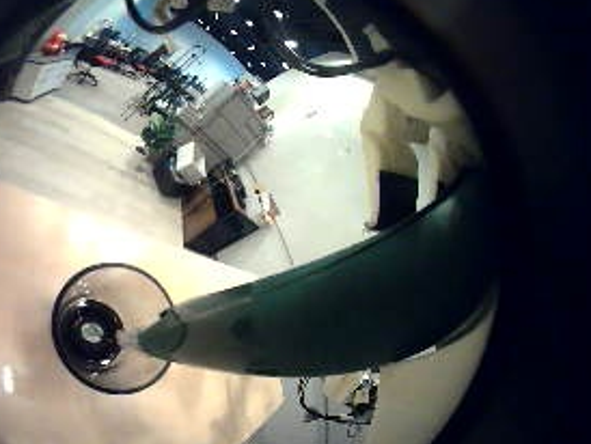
### Compute the depth of pixel (124, 307) in camera coordinates.
11 centimetres

### Which lies at a shorter distance from the camera: pixel (341, 240) or pixel (238, 156)?
Pixel (341, 240)

### How far is pixel (305, 259) from where the picture was taken?
140 centimetres

### What's the distance to pixel (257, 272) from the camera position?
145 centimetres

### Where along the depth axis is pixel (167, 175), counting from the camera?
133 centimetres

### Find the distance between pixel (126, 154) and the camera.
106 centimetres

